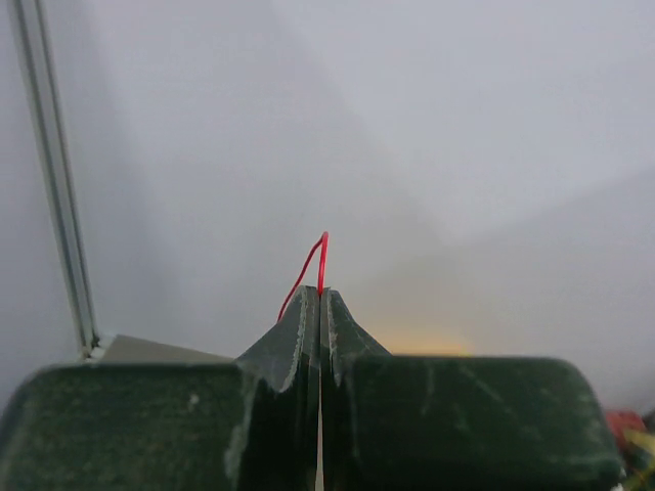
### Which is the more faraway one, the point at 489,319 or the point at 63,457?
The farther one is the point at 489,319.

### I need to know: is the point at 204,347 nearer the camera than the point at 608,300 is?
no

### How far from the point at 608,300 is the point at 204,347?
It comes to 0.775 m.

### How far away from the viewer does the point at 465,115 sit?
Roughly 0.547 m.

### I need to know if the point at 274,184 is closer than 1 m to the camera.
yes

